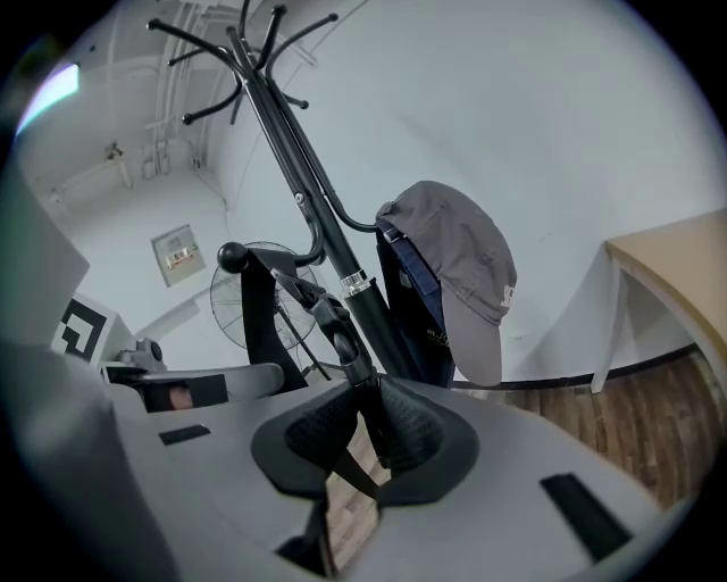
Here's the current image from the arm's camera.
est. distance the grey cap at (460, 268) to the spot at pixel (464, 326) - 7 cm
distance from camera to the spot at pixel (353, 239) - 88 cm
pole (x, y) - (301, 169)
